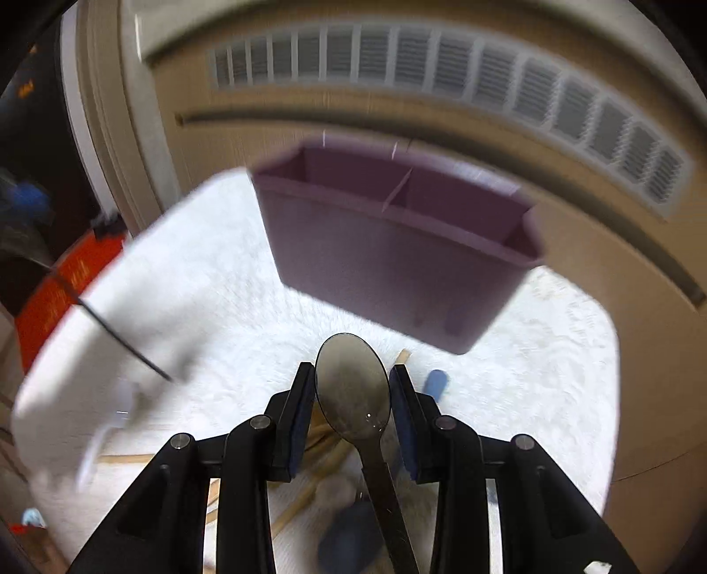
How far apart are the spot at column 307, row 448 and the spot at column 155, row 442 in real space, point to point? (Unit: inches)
5 in

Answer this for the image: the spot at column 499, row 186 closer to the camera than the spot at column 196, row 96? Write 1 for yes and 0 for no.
1

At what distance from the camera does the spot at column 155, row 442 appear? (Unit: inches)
6 in

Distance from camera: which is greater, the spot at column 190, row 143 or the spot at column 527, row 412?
The spot at column 190, row 143

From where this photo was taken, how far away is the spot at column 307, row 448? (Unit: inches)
6 in

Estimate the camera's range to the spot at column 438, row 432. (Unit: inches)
3 in

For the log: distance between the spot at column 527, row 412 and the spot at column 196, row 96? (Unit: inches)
23 in

